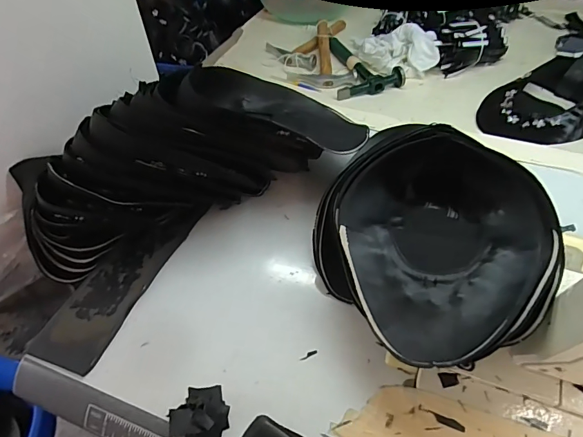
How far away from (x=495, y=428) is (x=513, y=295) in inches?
4.45

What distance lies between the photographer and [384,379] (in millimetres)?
354

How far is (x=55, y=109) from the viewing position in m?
0.643

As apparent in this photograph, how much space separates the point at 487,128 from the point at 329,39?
0.386m

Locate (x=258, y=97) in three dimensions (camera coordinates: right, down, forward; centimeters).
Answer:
(-4.7, -17.1, 55.2)

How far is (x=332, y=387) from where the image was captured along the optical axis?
1.157ft

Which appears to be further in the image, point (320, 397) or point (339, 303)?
point (339, 303)

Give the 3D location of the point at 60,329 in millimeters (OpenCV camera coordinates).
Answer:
(-232, 112, 393)

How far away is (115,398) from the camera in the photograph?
1.142ft

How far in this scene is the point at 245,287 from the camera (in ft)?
1.383

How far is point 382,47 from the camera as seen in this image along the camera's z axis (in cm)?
78.2

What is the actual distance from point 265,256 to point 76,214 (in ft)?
0.687

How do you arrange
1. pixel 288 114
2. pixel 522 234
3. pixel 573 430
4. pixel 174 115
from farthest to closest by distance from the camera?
1. pixel 288 114
2. pixel 174 115
3. pixel 522 234
4. pixel 573 430

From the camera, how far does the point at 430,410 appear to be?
333 mm

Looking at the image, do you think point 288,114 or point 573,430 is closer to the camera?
point 573,430

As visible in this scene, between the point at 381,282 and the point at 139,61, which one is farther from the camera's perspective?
the point at 139,61

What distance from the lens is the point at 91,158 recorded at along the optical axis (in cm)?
43.8

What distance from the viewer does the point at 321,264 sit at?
418 millimetres

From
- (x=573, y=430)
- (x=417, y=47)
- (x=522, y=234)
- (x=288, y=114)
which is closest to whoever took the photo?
(x=573, y=430)

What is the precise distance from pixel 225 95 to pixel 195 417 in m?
0.396

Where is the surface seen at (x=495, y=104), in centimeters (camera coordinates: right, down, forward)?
(37.6, -20.9, 71.3)

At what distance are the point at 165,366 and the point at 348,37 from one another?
2.789 ft

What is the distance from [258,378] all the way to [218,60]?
724mm
